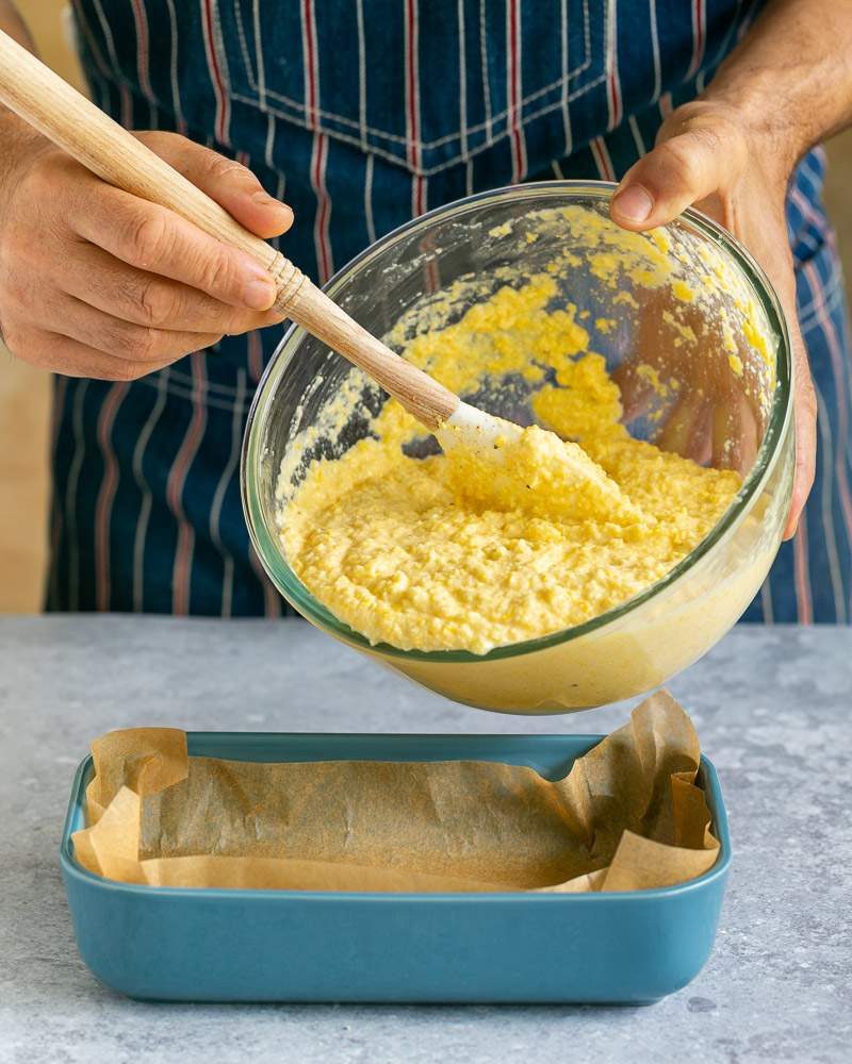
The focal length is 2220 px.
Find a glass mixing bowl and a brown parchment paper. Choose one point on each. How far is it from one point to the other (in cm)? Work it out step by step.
Glass mixing bowl: pixel (634, 330), depth ≈ 93.1 cm
Brown parchment paper: pixel (404, 819), depth ≈ 87.2 cm
Gap in the image plane ≈ 22.0 cm
Depth gap = 93.1 - 87.2 = 5.9 cm
Straight-line distance = sqrt(gap in the image plane^2 + depth gap^2) = sqrt(22.0^2 + 5.9^2) = 22.8 cm
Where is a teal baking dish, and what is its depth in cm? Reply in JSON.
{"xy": [391, 924], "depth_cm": 78.6}
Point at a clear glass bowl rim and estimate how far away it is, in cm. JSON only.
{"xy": [606, 618], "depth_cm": 77.5}
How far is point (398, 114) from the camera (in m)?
1.072
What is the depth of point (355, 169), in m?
1.083
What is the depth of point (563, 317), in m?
0.946
